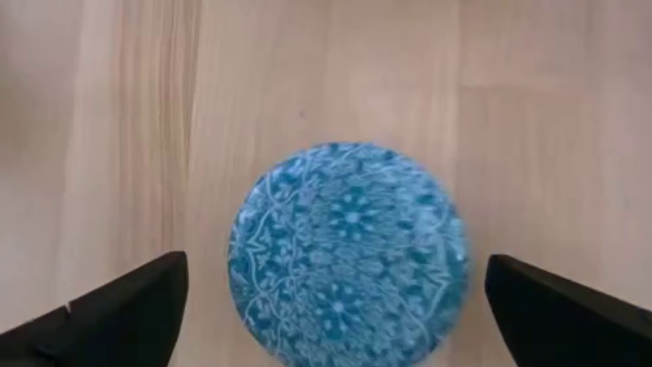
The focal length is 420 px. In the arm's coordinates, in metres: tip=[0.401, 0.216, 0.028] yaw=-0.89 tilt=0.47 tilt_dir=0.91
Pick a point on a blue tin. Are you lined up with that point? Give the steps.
Blue tin: at (346, 260)
Going straight down, the gripper lands at: (344, 273)
Gap right in the picture ≈ 0.001 m
Gap up in the picture ≈ 0.003 m
Picture right, in the arm's axes = (cos(yaw), sin(yaw)) = (cos(-0.89), sin(-0.89)) = (0.629, -0.777)
Picture up, in the arm's axes = (-sin(yaw), cos(yaw)) = (0.777, 0.629)
Move = gap right · picture right + gap up · picture up = 0.001 · (0.629, -0.777) + 0.003 · (0.777, 0.629) = (0.003, 0.001) m
New position = tip + move = (0.401, 0.216) + (0.003, 0.001) = (0.404, 0.217) m
Length of the move = √(0.003² + 0.001²) = 0.003 m
Lined up (within 0.02 m)? 0.003 < 0.02, so yes
